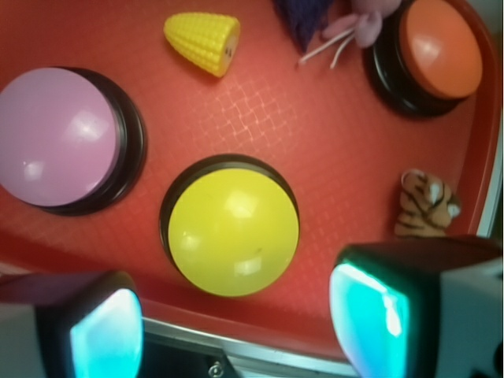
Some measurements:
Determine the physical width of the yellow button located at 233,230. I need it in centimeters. I'd say 6.9 cm.
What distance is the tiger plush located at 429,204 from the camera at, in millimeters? Roughly 152 mm.
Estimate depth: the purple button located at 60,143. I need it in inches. Roughly 4.8 in from the viewpoint.
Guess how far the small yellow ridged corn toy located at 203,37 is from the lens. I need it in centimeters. Somewhere near 13.4 cm.
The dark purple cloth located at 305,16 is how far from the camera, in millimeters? Depth: 151 mm.
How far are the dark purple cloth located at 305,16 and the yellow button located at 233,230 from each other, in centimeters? Straight line: 13.5 cm.
